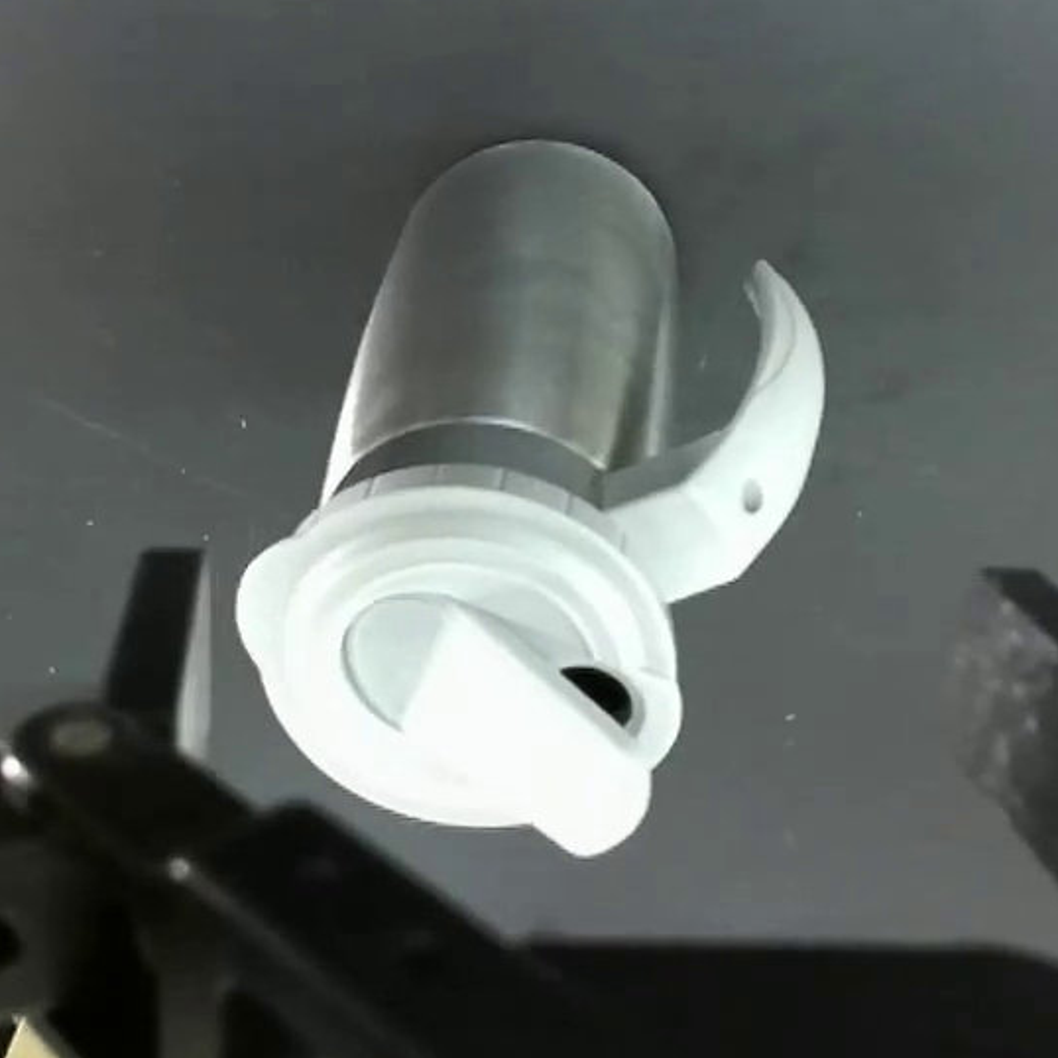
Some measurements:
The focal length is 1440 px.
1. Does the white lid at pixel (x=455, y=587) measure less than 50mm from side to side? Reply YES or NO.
NO
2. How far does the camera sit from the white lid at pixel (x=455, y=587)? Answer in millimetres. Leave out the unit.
286
